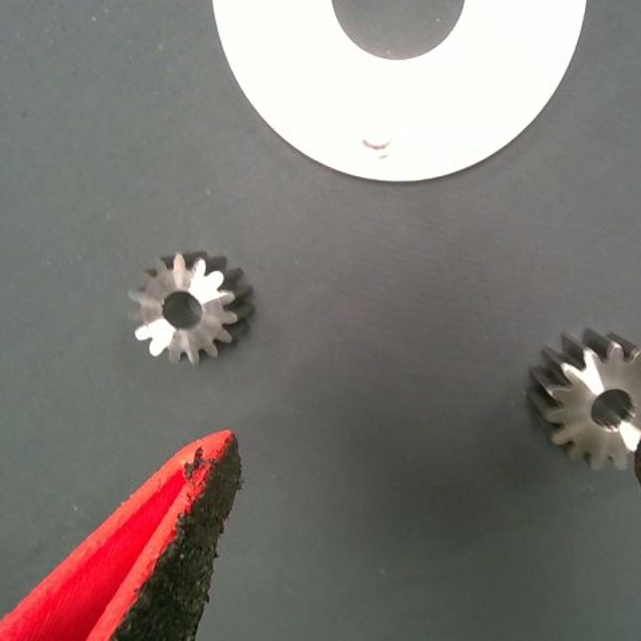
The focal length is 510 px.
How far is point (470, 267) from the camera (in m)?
0.212
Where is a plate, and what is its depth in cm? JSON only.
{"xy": [521, 107], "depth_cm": 19.7}
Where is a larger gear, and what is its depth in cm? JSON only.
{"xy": [602, 398], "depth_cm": 20.8}
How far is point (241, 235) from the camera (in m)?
0.209
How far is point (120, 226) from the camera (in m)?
0.209
